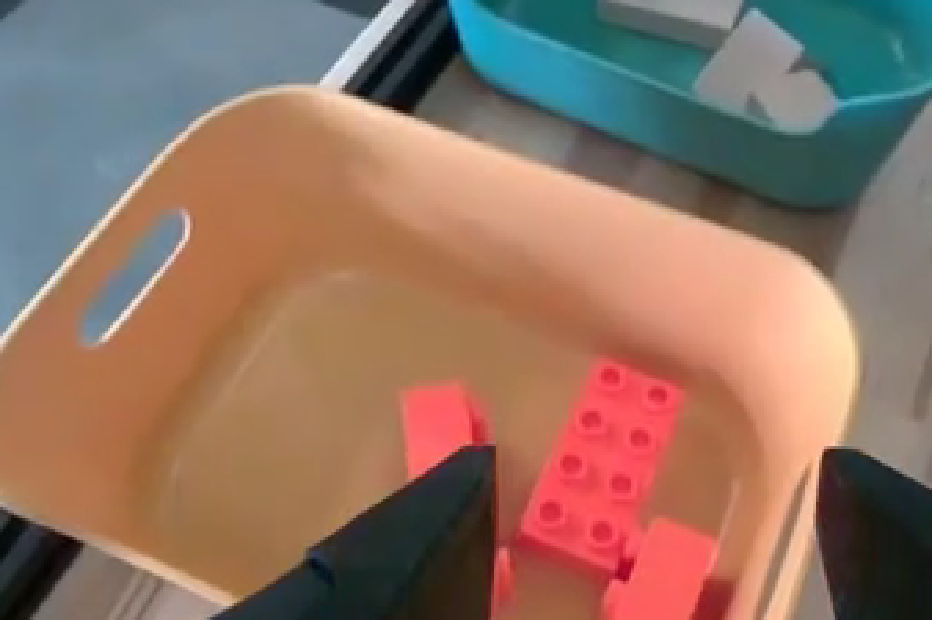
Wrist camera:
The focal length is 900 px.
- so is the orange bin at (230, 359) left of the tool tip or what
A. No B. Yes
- B
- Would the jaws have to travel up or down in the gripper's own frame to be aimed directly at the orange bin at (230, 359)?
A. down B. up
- A
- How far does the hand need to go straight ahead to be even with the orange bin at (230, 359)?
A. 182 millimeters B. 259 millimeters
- A
